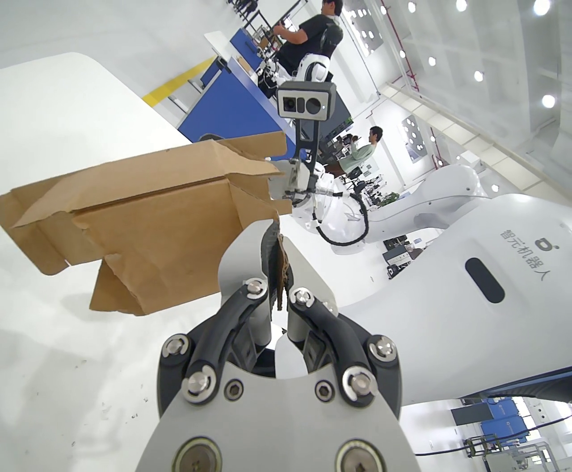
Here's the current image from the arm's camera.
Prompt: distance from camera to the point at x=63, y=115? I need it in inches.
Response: 13.9 inches

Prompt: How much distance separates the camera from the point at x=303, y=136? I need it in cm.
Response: 29.6 centimetres

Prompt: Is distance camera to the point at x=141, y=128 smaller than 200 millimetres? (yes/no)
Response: No

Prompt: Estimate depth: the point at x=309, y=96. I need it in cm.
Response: 23.2 centimetres

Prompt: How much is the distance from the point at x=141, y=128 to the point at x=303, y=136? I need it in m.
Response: 0.432 metres

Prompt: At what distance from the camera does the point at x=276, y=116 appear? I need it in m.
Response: 1.183 metres

